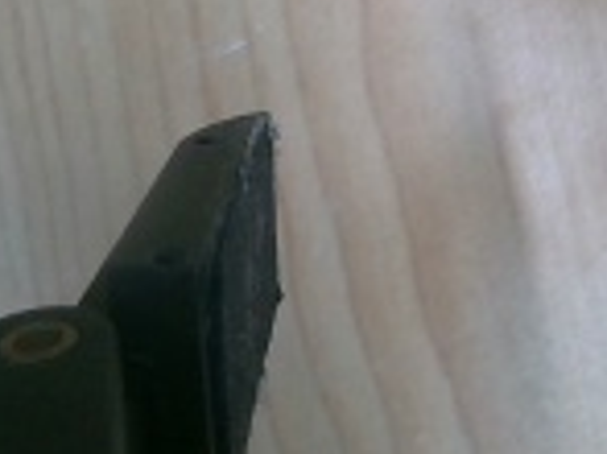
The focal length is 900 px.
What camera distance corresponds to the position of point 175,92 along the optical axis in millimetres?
156

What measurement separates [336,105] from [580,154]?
0.04 meters

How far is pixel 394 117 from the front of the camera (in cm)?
15.5

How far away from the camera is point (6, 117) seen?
0.518 feet

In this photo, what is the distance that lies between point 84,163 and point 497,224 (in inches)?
2.83

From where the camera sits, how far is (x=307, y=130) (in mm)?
156

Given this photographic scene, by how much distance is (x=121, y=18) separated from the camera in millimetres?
155

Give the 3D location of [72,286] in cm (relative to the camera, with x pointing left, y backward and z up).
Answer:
(3.9, -16.0, -1.0)

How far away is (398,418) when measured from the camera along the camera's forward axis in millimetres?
160

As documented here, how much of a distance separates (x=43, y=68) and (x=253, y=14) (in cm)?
3.7

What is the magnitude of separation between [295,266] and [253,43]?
0.04 metres

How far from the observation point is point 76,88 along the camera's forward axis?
157 mm

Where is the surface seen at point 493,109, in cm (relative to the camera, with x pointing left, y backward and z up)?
(-3.3, -15.4, 2.1)

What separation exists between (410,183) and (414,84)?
0.057 feet

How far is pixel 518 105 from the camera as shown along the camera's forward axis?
6.04 inches

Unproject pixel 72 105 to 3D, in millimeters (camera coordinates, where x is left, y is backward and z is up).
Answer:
(39, -157, 21)

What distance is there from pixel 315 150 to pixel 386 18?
2.6cm

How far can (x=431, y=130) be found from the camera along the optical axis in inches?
6.09
